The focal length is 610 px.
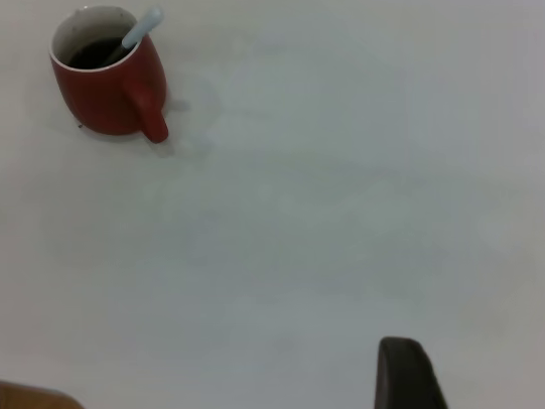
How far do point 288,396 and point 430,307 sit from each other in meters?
0.136

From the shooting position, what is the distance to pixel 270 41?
651mm

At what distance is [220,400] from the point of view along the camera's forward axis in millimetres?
464

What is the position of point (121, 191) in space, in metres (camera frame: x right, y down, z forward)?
(-0.138, -0.012, 0.559)

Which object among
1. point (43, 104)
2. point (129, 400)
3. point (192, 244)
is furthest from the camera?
point (43, 104)

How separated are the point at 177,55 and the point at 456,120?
0.949ft

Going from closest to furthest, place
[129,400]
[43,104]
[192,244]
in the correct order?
1. [129,400]
2. [192,244]
3. [43,104]

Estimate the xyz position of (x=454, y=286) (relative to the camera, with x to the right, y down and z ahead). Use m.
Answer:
(0.150, 0.068, 0.510)

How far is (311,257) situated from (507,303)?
0.529 feet

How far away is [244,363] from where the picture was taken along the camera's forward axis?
0.478 m

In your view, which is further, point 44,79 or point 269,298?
point 44,79

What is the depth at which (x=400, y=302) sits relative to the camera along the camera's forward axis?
0.503 meters

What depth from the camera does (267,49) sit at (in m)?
0.645

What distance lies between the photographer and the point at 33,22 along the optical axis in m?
0.668

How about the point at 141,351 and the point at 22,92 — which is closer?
the point at 141,351

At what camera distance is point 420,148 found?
581mm

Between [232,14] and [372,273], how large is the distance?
1.090ft

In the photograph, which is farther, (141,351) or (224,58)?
(224,58)

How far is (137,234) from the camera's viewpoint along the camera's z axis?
0.536 meters

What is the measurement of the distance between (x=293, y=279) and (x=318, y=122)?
0.551ft

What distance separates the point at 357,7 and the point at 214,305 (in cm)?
37.2

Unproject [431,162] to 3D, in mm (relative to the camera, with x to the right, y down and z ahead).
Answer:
(147, -39, 572)

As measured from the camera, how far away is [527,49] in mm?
641
